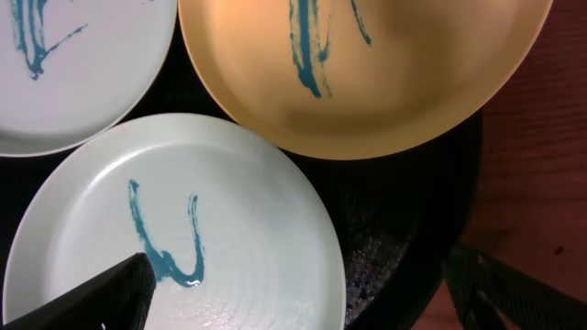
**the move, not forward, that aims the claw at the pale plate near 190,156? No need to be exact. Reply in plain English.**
The sideways and vertical offset from the gripper's axis to the pale plate near 190,156 is 60 mm to the left and 2 mm up.

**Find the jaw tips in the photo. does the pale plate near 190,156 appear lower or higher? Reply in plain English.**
The pale plate near 190,156 is higher in the photo.

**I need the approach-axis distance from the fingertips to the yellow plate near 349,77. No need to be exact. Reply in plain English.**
Depth-wise, along the approach, the yellow plate near 349,77 lies in front of the fingers by 100 mm.

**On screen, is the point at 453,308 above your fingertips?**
No.

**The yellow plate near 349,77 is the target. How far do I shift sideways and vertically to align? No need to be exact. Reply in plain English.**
Relative to where the gripper currently aims, the yellow plate near 349,77 lies 32 mm to the right and 46 mm up.

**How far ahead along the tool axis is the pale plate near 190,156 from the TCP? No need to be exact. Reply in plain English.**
The pale plate near 190,156 lies ahead of the gripper tips, along the gripper axis, by 90 mm.

